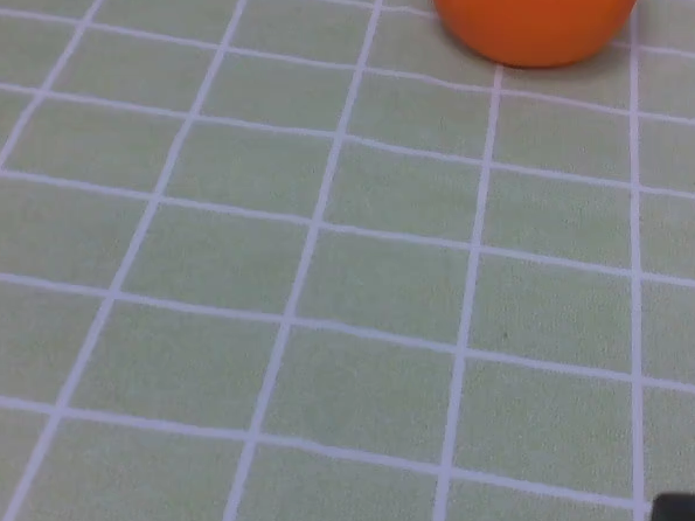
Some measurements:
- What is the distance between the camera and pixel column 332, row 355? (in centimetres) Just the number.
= 28.3
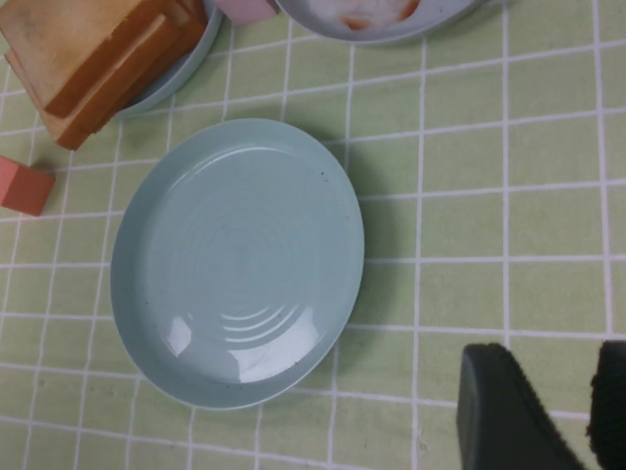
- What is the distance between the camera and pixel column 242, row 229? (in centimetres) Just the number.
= 39.8
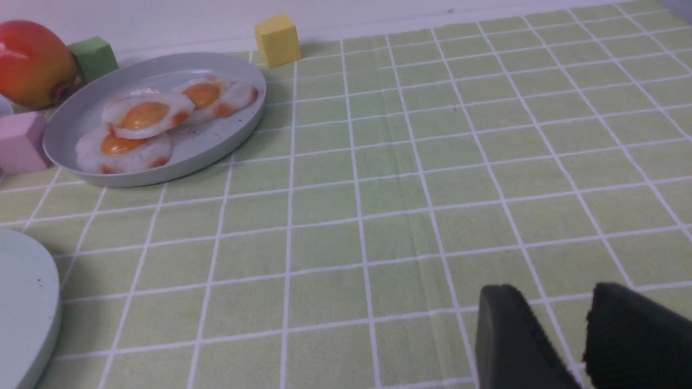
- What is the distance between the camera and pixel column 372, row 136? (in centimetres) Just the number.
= 39.7
